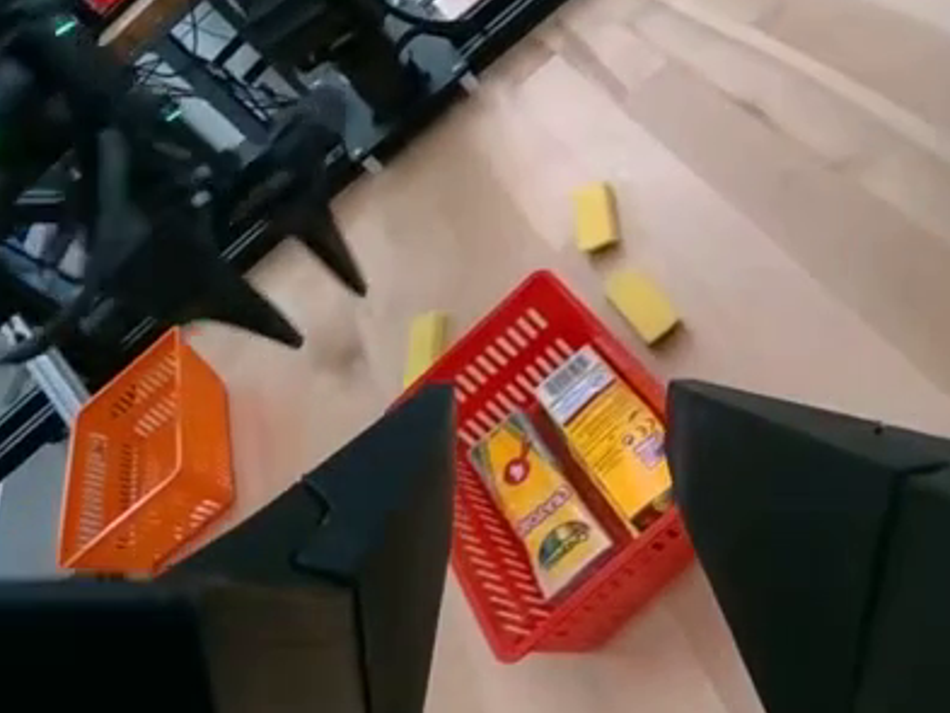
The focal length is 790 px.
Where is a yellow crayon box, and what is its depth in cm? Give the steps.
Position in the image: (557, 528)
Edge pixels: (510, 521), (566, 483)
Apparent span = sqrt((566 - 510)^2 + (521 - 483)^2) = 68 px
True span: about 3.1 cm
Distance from the camera = focal length * true span / apparent span = 790 * 3.1 / 68 = 36.0 cm
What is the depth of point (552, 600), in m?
0.33
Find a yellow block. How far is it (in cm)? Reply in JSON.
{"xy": [636, 298], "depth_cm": 41.9}
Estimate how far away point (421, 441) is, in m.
0.08
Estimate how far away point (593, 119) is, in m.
0.54
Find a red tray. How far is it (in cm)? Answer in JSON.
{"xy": [540, 325], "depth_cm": 39.9}
